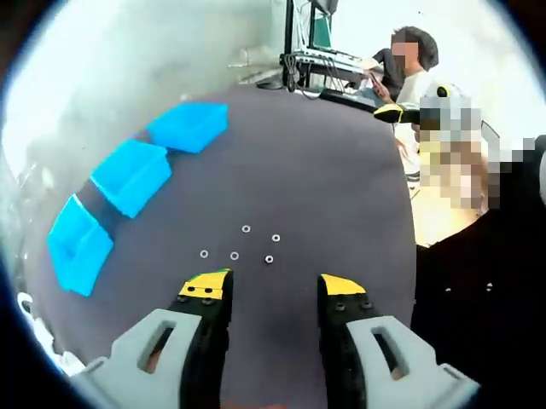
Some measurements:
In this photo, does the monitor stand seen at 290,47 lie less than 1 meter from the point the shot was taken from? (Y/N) Y
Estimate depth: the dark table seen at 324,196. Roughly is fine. around 0.25 meters
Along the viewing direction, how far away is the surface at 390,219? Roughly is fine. around 0.22 meters
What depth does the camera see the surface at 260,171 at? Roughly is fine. around 0.28 meters
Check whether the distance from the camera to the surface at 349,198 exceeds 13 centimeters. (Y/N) Y
